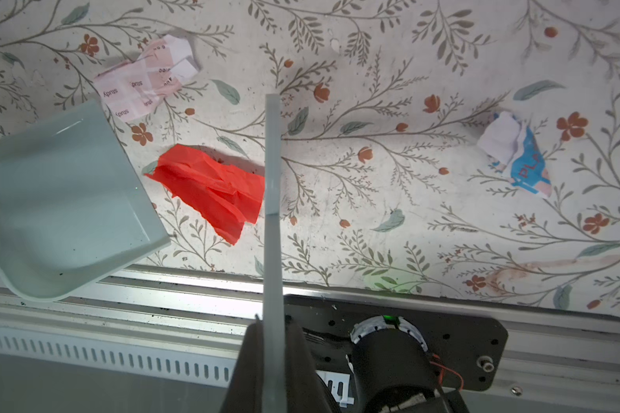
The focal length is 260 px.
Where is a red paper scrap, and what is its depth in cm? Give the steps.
Pixel: (215, 189)
Edge pixels: (170, 148), (257, 219)
Apparent size = sqrt((257 - 170)**2 + (219 - 148)**2) = 112 px
Physical size ~ 9.3 cm
Distance from the camera = focal length * physical size / apparent size = 260 * 9.3 / 112 = 21.6 cm
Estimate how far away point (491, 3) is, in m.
0.174
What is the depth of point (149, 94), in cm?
20.2
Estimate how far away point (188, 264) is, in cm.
25.6
